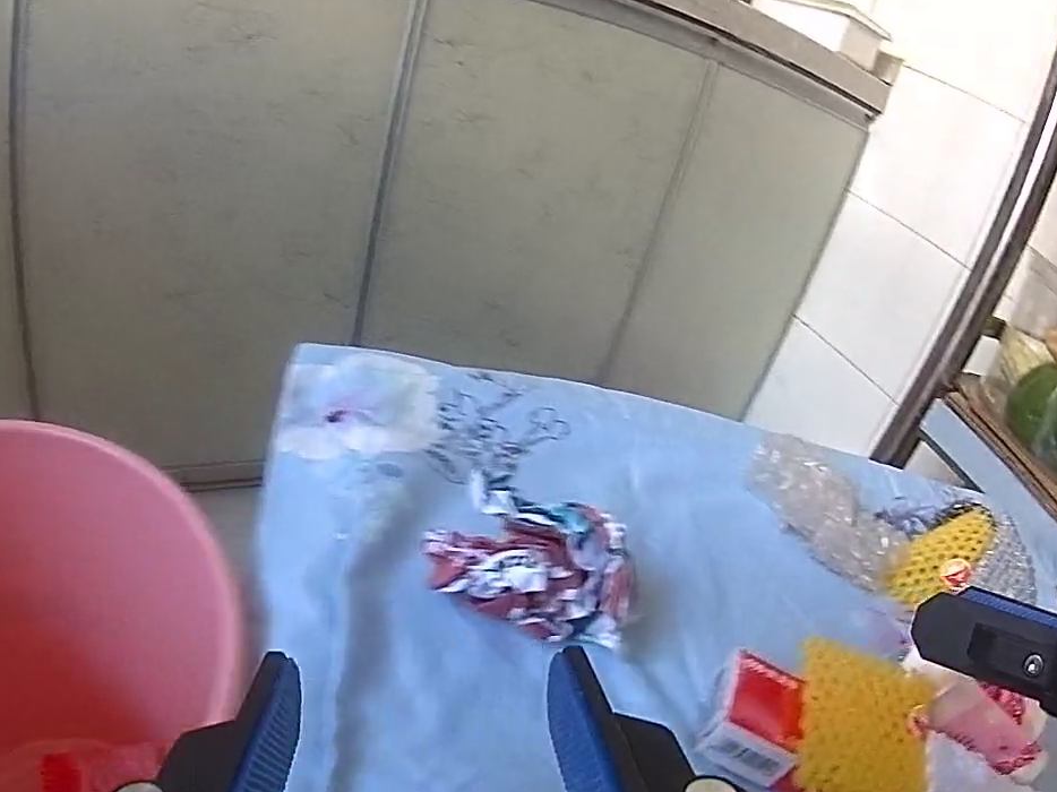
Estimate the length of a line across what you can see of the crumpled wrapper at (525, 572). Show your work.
Actual span ≈ 4.3 cm
Edge pixels: (512, 625), (544, 504)
Apparent span = √((544 − 512)² + (625 − 504)²) = 125 px
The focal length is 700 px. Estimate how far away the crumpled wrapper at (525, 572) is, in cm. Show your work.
Distance from the camera = focal length × actual span / apparent span = 700 × 4.3 / 125 = 24.1 cm
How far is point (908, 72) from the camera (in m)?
0.75
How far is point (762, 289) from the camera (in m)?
1.01
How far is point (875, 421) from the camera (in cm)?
96.3
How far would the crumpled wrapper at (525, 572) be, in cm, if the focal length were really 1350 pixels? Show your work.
Distance from the camera = focal length × actual span / apparent span = 1350 × 4.3 / 125 = 46.4 cm
